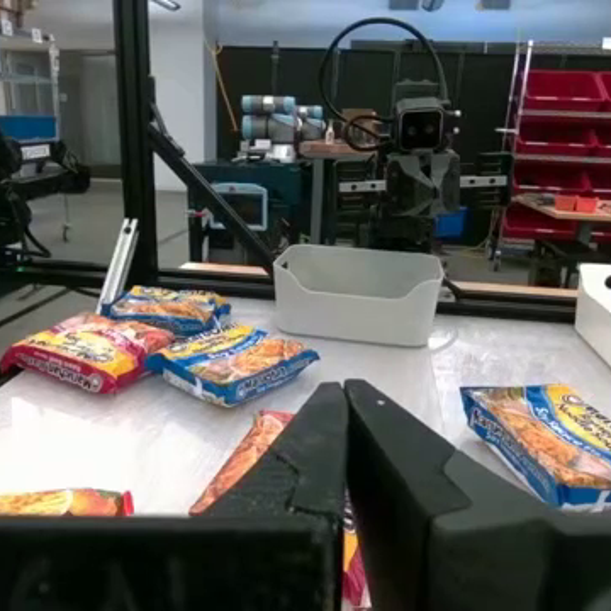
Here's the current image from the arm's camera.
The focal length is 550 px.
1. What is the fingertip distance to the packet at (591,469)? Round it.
0.32 meters
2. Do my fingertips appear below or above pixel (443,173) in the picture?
below
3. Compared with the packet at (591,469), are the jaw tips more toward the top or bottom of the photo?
top
